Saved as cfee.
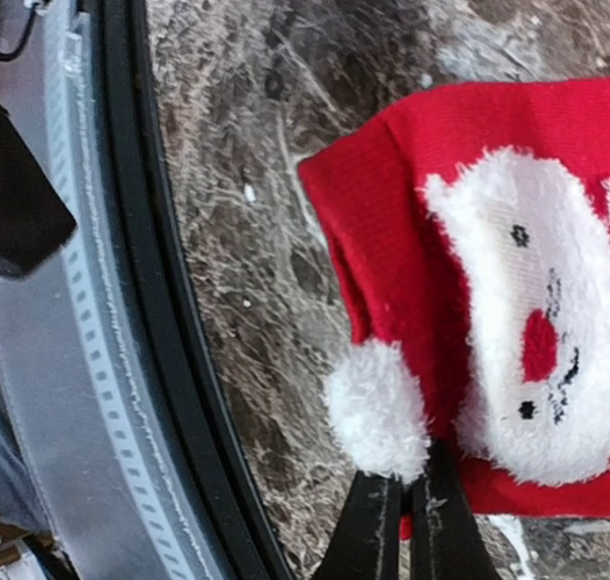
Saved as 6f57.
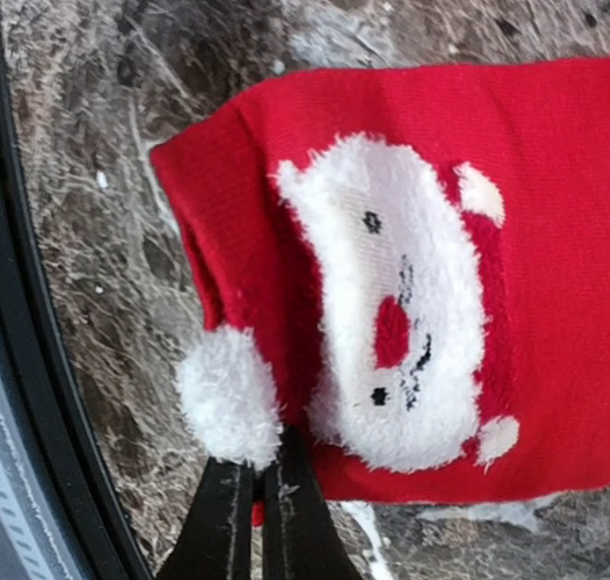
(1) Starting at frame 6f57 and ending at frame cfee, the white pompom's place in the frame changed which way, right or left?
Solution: right
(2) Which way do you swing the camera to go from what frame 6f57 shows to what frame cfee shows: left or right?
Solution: left
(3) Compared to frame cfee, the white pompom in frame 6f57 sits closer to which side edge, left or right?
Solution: left
